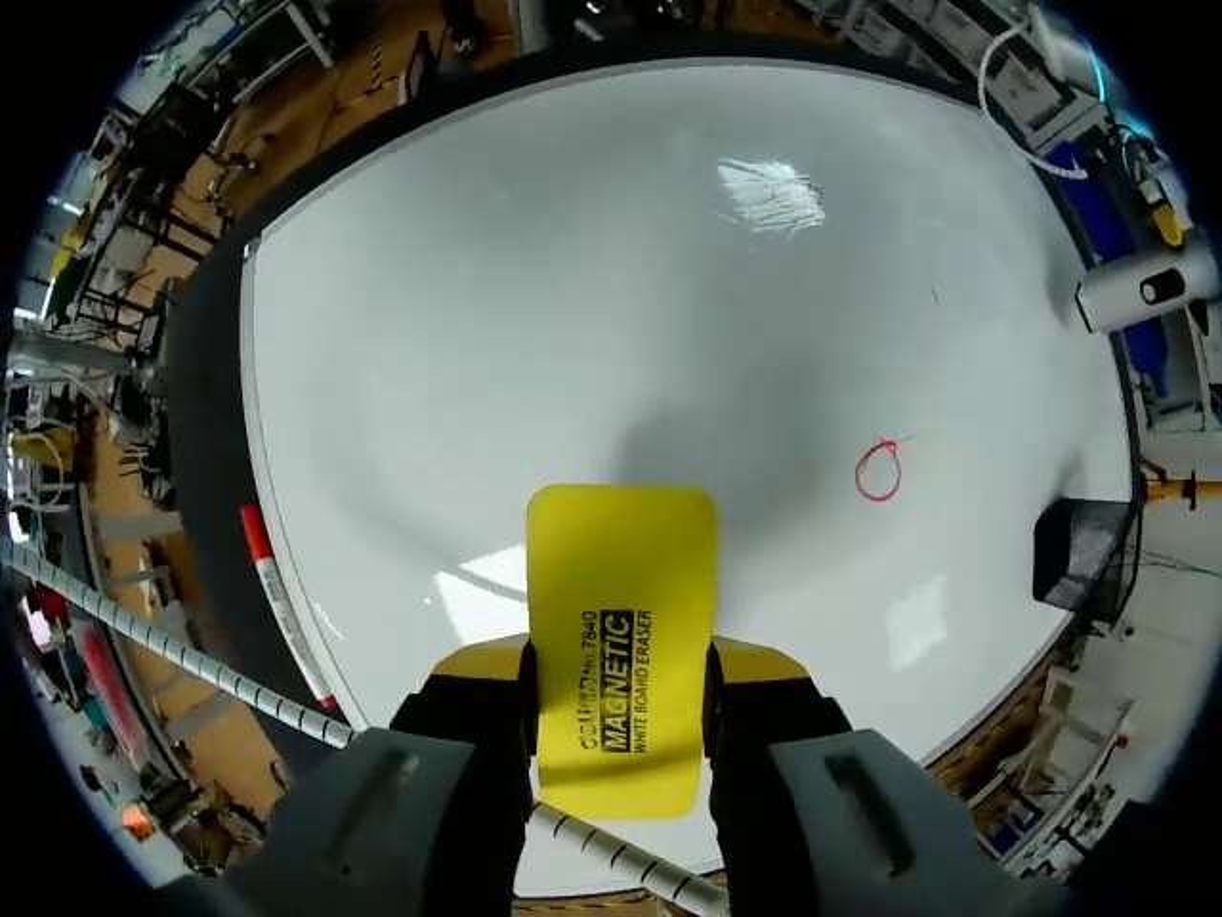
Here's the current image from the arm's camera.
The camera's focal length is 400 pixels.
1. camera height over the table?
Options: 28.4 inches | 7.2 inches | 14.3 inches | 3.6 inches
7.2 inches
